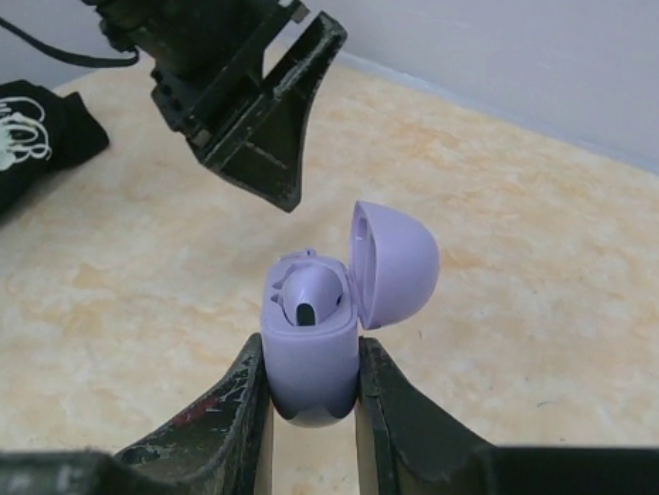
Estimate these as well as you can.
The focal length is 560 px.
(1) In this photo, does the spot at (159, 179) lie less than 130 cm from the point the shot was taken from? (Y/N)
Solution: Y
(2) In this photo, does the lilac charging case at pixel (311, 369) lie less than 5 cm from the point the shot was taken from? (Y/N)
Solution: N
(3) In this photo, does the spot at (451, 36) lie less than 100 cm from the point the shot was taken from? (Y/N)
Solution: Y
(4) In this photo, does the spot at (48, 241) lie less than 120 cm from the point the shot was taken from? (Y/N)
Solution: Y
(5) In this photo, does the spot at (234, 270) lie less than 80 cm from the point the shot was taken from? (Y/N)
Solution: Y
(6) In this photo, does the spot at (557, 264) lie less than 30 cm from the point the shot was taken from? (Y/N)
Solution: N
